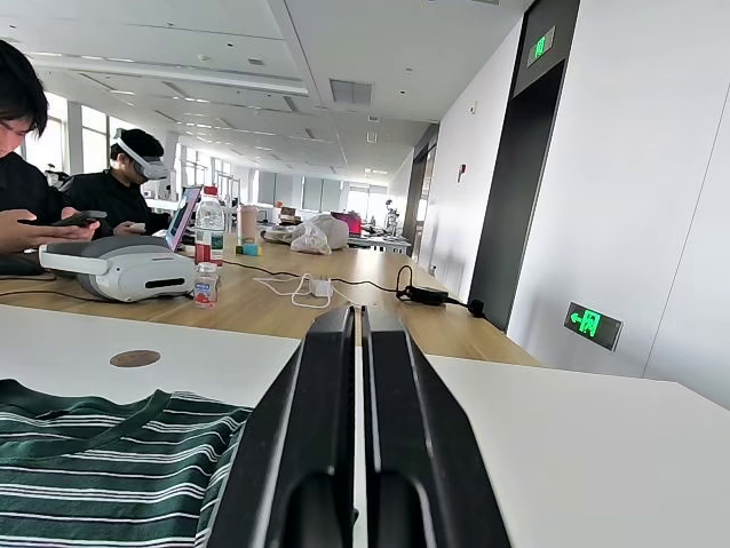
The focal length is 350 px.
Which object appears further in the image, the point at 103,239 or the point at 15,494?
the point at 103,239

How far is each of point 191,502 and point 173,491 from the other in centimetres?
1.6

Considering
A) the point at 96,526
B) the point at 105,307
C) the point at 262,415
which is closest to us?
the point at 262,415

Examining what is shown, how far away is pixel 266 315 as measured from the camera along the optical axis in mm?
612

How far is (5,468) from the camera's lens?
0.21 meters

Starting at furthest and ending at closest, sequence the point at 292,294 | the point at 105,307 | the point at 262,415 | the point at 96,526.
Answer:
1. the point at 292,294
2. the point at 105,307
3. the point at 96,526
4. the point at 262,415

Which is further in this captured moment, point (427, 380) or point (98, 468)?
point (98, 468)

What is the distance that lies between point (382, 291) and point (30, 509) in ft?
2.60

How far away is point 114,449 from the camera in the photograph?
24.8 cm

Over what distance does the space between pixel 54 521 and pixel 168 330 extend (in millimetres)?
327

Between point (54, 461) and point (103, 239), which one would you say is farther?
point (103, 239)

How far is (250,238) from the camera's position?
137.9 cm

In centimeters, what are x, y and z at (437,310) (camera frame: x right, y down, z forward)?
(16.9, 8.6, 80.4)

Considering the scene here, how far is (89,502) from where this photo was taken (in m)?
0.20

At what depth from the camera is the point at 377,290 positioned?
0.93 metres

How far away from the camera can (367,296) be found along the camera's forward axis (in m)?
0.85

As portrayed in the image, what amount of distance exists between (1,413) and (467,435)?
37.9 centimetres

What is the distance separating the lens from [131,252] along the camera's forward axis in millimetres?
600

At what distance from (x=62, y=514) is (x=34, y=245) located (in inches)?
29.63

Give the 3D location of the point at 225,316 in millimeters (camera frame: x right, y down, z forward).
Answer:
(-236, 72, 586)

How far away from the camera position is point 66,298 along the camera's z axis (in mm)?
572

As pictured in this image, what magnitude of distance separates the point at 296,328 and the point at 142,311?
0.816 feet

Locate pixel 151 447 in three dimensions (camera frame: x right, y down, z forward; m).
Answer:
(-0.162, 0.132, 0.256)
